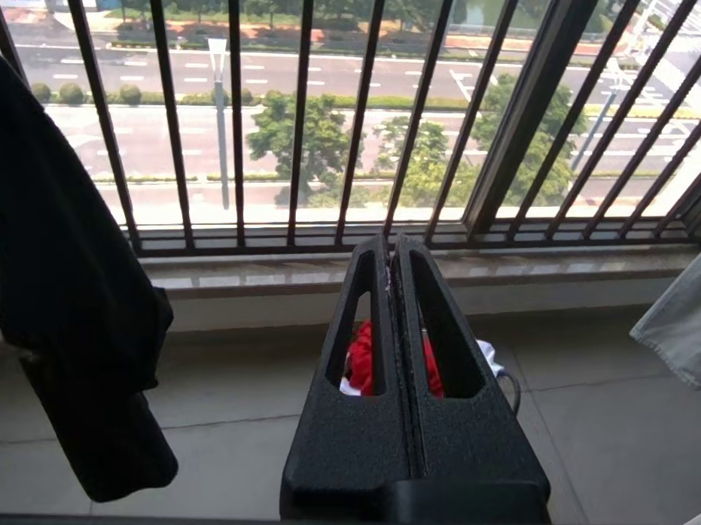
I want to know how far point x=626, y=426 is from the camera. A rough figure will do.
The camera is 5 ft from point x=626, y=426.
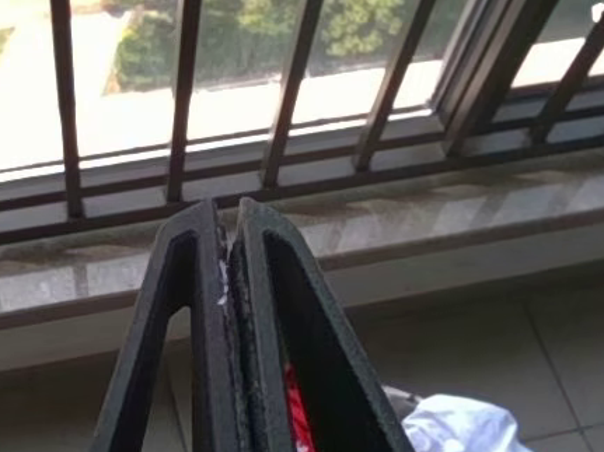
I want to know how far point x=435, y=294 is from the camera. A rough figure will do.
The camera is 5 ft from point x=435, y=294.
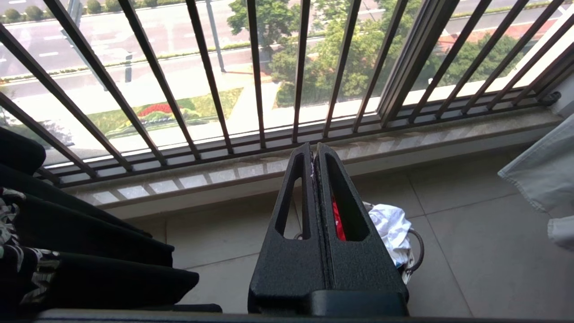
I want to know how far point x=454, y=75 is from the camera. A rough figure will do.
The camera is 4 ft from point x=454, y=75.
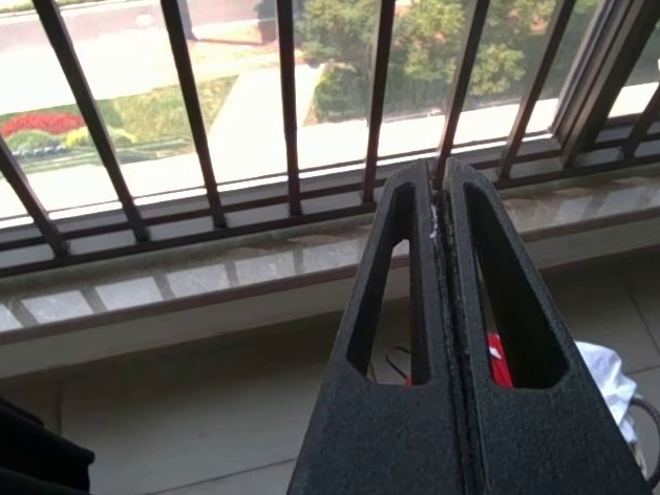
I want to know how far point x=209, y=458 is from the camera. A rough figure will do.
The camera is 4 ft from point x=209, y=458.
